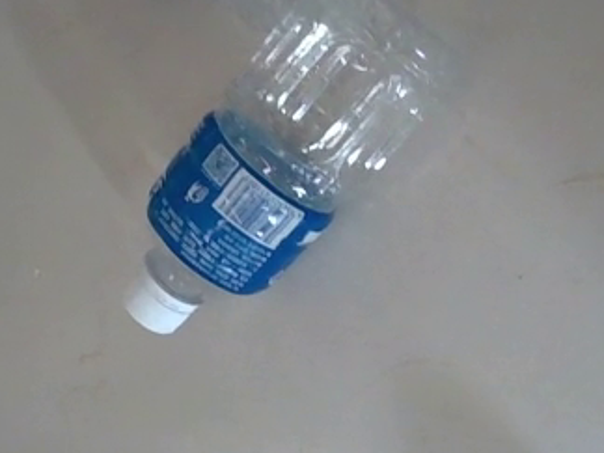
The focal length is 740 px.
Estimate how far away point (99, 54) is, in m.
0.379
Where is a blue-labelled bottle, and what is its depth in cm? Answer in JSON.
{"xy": [347, 73], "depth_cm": 24.6}
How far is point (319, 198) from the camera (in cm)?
26.9
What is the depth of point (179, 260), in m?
0.280
